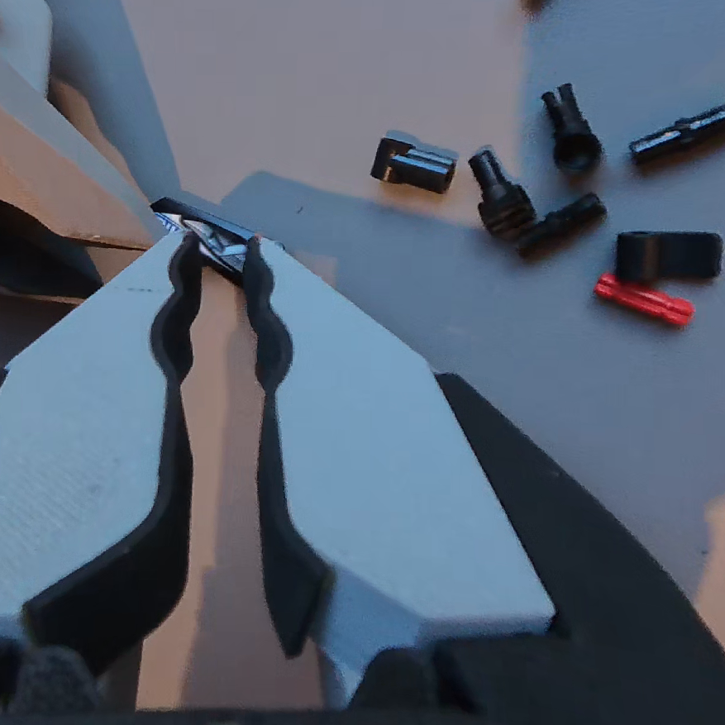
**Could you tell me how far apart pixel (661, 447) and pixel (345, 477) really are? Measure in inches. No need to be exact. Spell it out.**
three inches

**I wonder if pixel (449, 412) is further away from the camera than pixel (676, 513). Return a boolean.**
false

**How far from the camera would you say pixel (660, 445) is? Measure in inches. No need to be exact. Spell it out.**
six inches

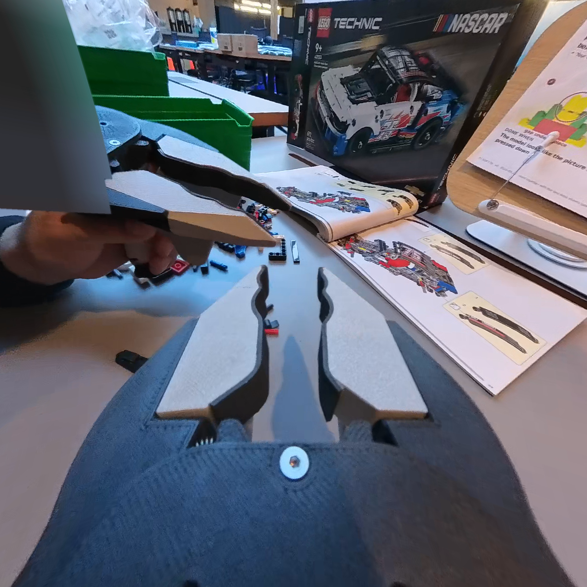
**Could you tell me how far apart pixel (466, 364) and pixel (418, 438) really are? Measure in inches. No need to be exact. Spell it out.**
eight inches

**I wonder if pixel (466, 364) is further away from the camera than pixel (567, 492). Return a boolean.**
true

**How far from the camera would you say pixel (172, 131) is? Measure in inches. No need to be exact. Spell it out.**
seven inches

